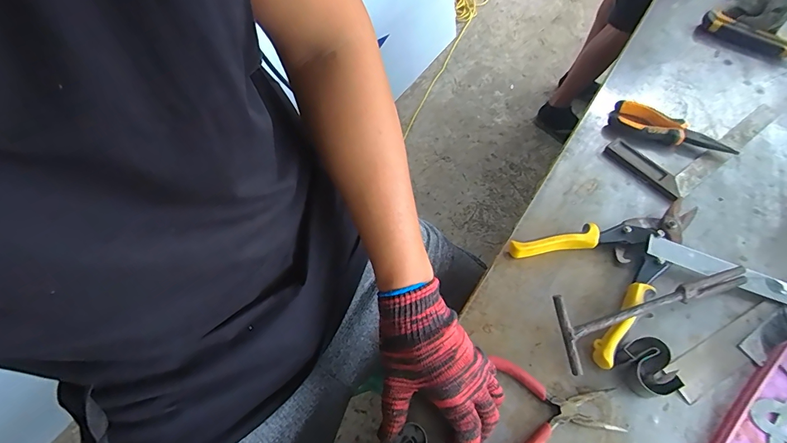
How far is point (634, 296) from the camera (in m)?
0.440
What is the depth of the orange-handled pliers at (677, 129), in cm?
54.8
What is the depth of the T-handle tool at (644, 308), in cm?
41.8
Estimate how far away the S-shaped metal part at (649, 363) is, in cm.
39.2
